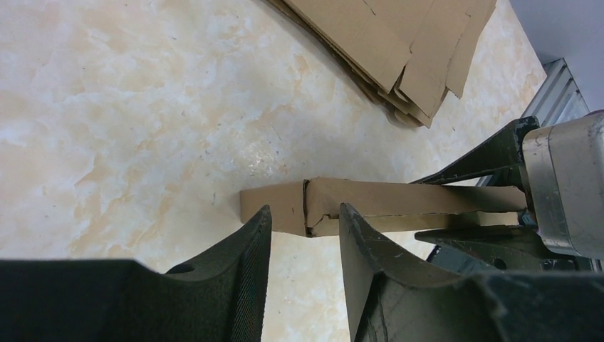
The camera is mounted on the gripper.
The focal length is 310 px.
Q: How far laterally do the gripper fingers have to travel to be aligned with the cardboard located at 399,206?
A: Just about 5.3 cm right.
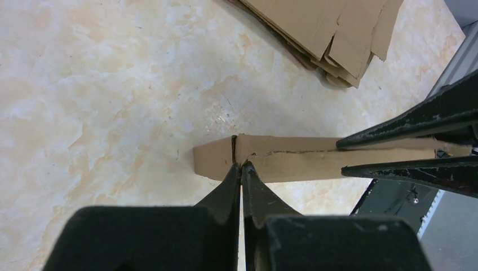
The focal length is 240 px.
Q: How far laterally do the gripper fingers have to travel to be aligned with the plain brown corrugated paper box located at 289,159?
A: Just about 3.0 cm right.
